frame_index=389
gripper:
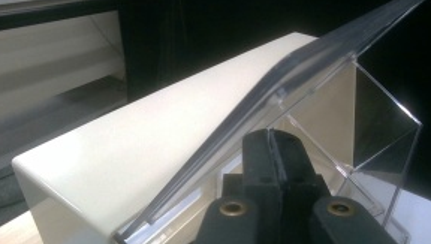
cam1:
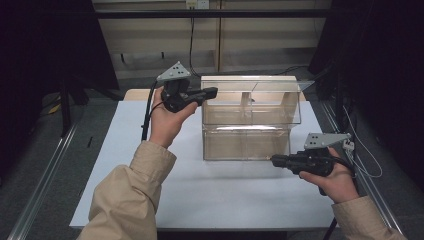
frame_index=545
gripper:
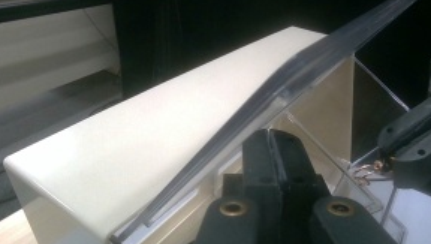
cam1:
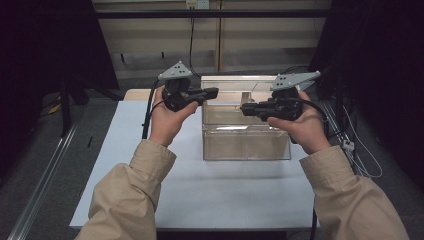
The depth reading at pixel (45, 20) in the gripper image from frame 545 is 146.7 cm.
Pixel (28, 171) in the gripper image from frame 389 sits 13.2 cm from the camera.
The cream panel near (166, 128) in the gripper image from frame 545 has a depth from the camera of 15.6 cm.
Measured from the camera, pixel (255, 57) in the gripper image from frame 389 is 24.9 cm away.
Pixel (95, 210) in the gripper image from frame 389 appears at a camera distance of 11.5 cm.
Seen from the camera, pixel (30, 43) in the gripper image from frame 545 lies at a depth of 144.2 cm.
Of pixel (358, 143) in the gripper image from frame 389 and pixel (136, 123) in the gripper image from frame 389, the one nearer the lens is pixel (136, 123) in the gripper image from frame 389.
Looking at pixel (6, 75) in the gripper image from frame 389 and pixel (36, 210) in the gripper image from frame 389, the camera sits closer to pixel (36, 210) in the gripper image from frame 389.
